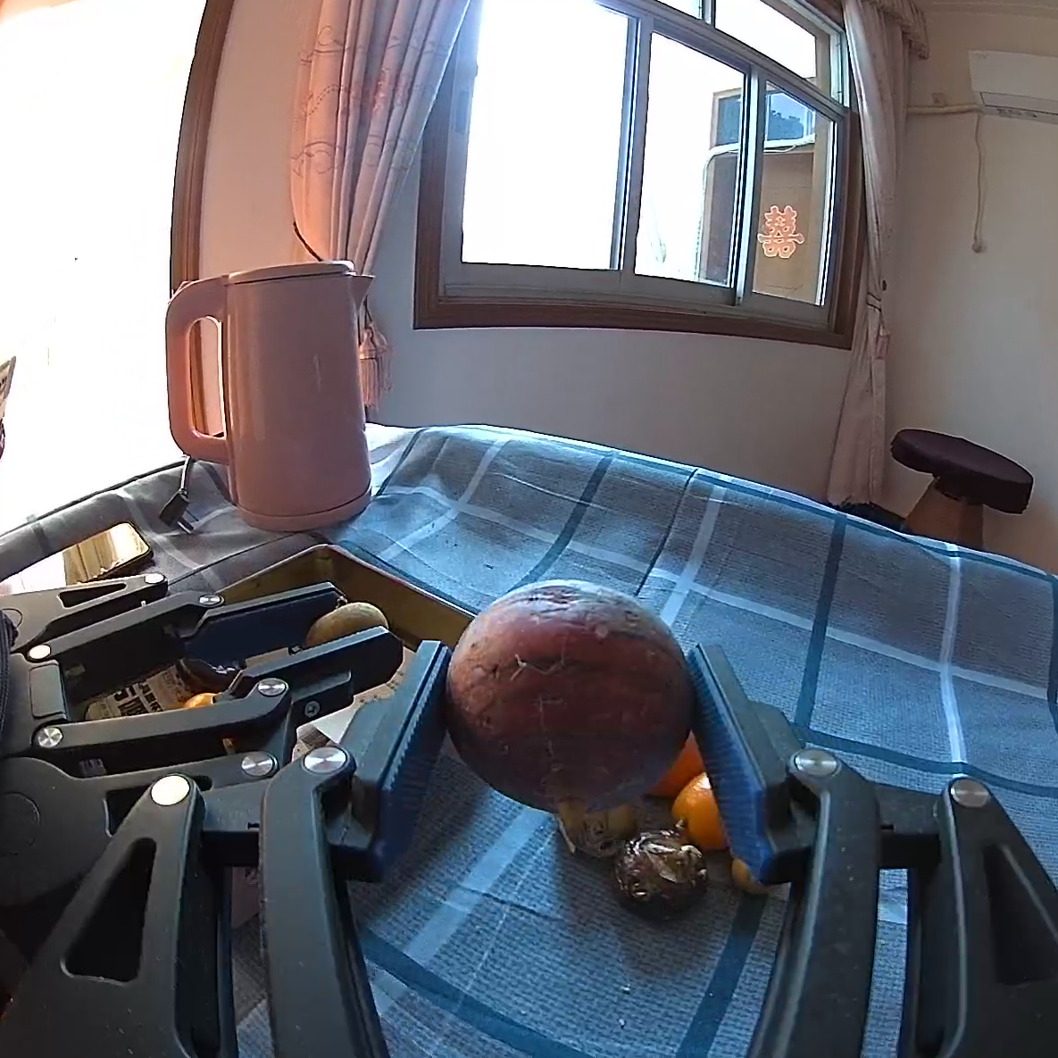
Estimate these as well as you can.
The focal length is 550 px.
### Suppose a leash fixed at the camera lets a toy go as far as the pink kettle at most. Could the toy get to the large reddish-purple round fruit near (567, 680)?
yes

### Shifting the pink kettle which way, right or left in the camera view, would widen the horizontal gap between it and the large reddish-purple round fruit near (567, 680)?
left

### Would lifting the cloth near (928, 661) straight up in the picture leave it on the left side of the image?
no

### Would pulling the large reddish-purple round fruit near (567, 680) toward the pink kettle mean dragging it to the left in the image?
yes

